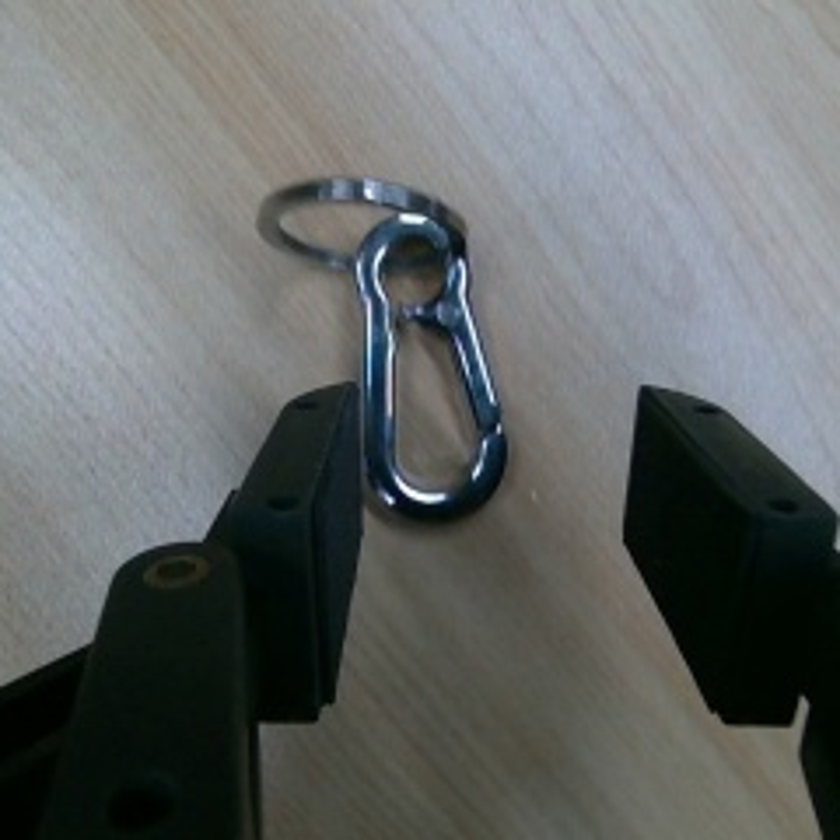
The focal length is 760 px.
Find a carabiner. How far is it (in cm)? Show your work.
Location: (442, 313)
Endpoints: (422, 213), (439, 517)
Size in pixels = √((439 − 422)² + (517 − 213)²) = 304 px
Real size ≈ 4.9 cm
Distance from the camera = focal length × real size / size in pixels = 760 × 4.9 / 304 = 12.3 cm
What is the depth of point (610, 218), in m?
0.13
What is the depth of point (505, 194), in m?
0.12
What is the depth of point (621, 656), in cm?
12.8
